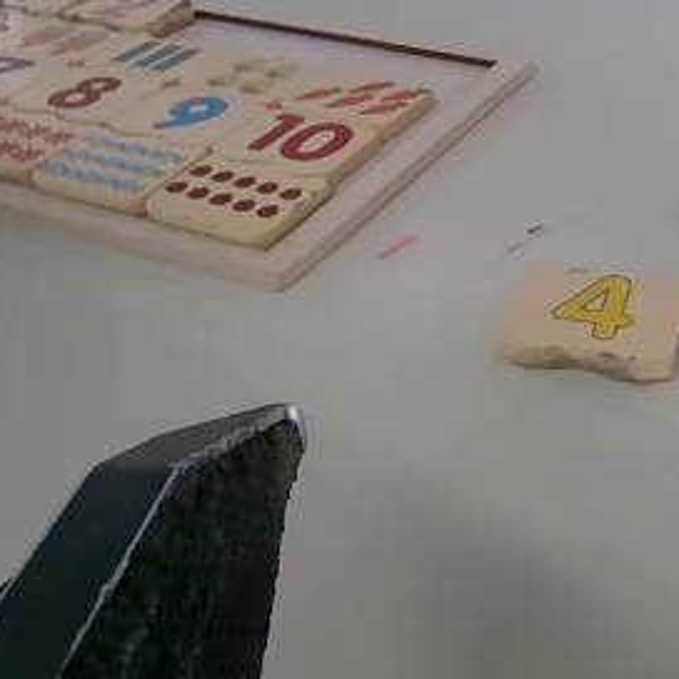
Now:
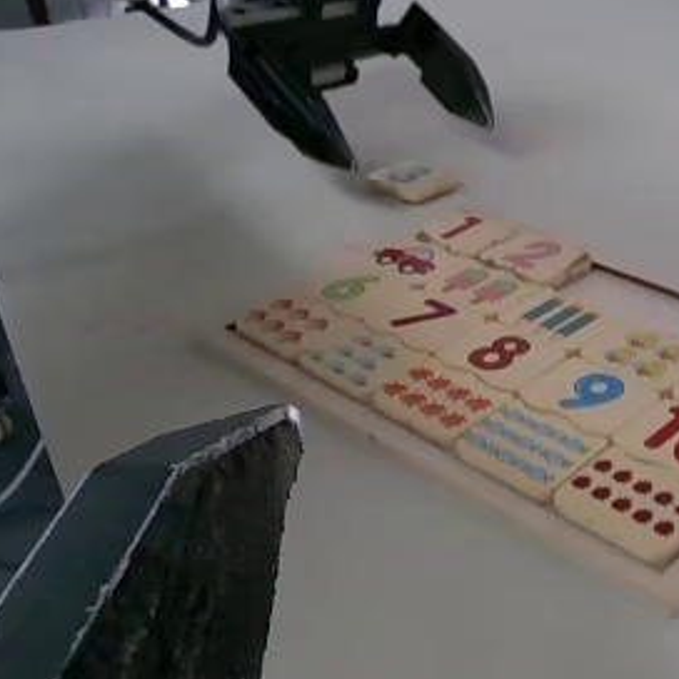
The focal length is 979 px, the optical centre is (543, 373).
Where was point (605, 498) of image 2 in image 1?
[203, 196]
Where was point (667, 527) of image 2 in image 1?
[271, 211]
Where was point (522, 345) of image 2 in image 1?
[112, 83]
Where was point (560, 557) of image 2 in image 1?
[155, 258]
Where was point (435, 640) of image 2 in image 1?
[7, 350]
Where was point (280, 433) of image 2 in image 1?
on the gripper
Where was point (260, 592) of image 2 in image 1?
on the gripper
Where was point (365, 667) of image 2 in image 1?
out of view
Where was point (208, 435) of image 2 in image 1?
on the gripper
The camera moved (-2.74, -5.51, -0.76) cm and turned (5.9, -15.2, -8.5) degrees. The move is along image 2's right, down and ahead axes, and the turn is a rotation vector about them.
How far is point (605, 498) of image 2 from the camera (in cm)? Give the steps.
Match in image 1: (203, 196)
Lens distortion: small
Corrected for the turn = (203, 196) rotated by (-5.9, 15.2, 8.5) degrees = (498, 278)
Shift in y = 278 - 498 = -220 px
Pixels from centre = 278 - 373 = -95 px
Depth = (focal length * move down - pixels from centre * move ahead) / shift = (979 * (-5.51) - (-95) * (-0.76)) / (-220) = (-5394.29 - 72.2) / (-220) = -5466.49 / (-220) = 24.8 cm
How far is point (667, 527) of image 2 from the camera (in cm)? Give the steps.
Match in image 1: (271, 211)
Lens distortion: small
Corrected for the turn = (271, 211) rotated by (-5.9, 15.2, 8.5) degrees = (556, 299)
Shift in y = 299 - 527 = -228 px
Pixels from centre = 299 - 373 = -74 px
Depth = (focal length * move down - pixels from centre * move ahead) / shift = (979 * (-5.51) - (-74) * (-0.76)) / (-228) = (-5394.29 - 56.24) / (-228) = -5450.53 / (-228) = 23.9 cm
